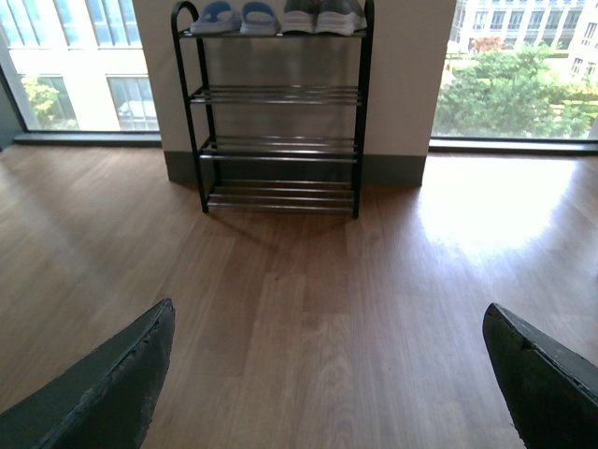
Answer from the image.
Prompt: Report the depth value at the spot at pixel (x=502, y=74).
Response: 145.1 cm

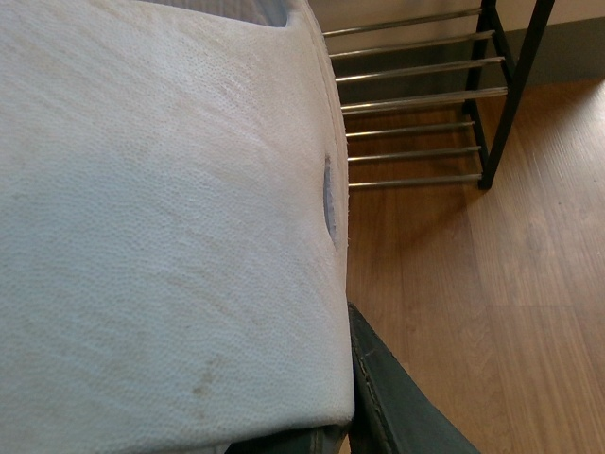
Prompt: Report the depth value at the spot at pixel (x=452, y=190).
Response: 60.9 cm

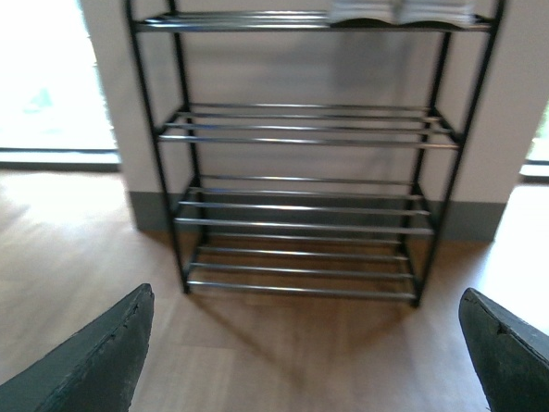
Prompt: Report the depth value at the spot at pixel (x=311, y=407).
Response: 57.5 cm

